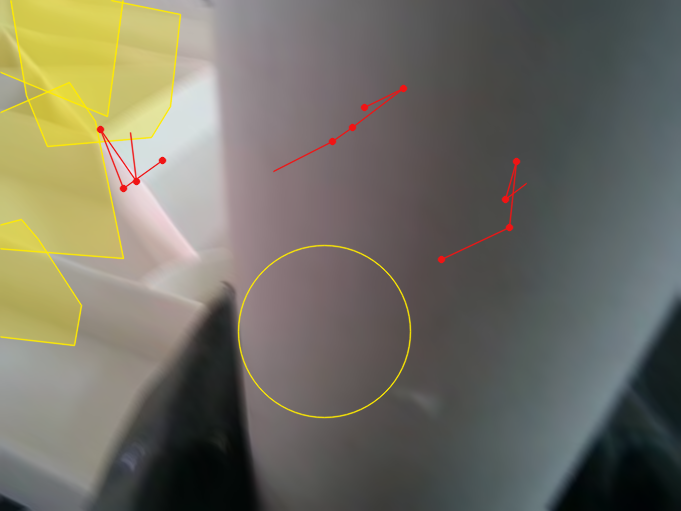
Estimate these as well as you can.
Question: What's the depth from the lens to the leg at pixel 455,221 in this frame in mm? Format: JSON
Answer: {"answer_mm": 51}

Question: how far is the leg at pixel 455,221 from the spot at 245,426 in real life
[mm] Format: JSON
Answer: {"answer_mm": 35}

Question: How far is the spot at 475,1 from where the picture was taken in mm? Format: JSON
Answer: {"answer_mm": 41}

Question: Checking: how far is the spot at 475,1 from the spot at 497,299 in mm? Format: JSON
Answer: {"answer_mm": 29}

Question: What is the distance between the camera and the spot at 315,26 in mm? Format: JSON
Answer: {"answer_mm": 45}

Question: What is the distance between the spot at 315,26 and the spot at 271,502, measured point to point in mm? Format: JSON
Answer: {"answer_mm": 54}

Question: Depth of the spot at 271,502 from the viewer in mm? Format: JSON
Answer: {"answer_mm": 62}

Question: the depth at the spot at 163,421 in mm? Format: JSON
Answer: {"answer_mm": 58}

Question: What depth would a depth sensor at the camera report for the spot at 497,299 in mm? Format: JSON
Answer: {"answer_mm": 55}

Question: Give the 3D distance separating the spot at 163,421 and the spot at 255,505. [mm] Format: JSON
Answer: {"answer_mm": 16}

